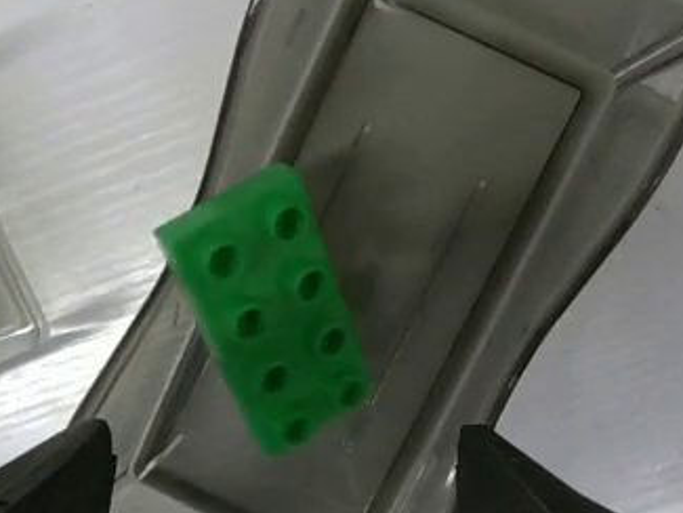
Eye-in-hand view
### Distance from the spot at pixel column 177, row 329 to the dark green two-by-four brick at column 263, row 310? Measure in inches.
~2.8 in

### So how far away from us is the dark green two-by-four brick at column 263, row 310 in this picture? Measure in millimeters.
~157 mm

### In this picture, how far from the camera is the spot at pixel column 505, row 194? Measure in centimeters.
~21.3 cm

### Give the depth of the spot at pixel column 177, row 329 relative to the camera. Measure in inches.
~8.7 in

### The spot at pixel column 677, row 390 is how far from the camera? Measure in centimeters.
~21.3 cm

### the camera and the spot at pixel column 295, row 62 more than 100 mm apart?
Yes

